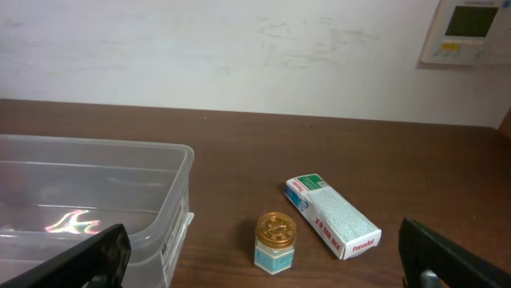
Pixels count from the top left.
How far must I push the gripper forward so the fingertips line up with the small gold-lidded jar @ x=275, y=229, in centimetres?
12.2
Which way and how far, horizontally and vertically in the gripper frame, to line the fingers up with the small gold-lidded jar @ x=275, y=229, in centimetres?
2.1 to the right, 10.8 down
